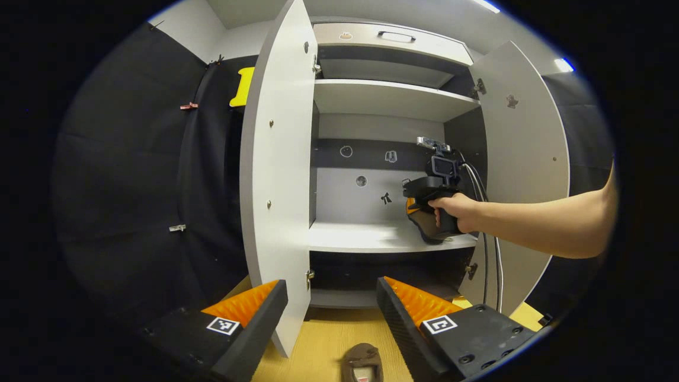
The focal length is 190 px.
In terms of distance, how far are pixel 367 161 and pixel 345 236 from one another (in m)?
0.33

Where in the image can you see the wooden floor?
(320, 356)

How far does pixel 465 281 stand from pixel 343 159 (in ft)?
2.07

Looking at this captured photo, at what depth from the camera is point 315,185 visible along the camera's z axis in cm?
67.2

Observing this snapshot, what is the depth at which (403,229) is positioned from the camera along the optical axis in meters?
0.58

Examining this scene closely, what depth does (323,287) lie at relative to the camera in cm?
51.5

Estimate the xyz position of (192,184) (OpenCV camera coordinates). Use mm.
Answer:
(-758, -38, 764)

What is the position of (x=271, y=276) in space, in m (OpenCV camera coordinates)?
(-0.084, 0.123, 0.205)

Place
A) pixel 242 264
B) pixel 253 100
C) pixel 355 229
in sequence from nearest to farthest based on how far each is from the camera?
pixel 253 100 < pixel 355 229 < pixel 242 264

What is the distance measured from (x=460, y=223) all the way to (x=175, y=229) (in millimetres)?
1116

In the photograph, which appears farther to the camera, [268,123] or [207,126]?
[207,126]

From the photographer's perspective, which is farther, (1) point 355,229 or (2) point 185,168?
(2) point 185,168

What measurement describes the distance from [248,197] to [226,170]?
850 millimetres

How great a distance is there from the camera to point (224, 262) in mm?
848

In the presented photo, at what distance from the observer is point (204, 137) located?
30.70 inches

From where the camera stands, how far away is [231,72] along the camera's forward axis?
2.601 ft

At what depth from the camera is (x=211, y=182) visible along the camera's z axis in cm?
81.5

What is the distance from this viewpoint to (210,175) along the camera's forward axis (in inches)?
31.98
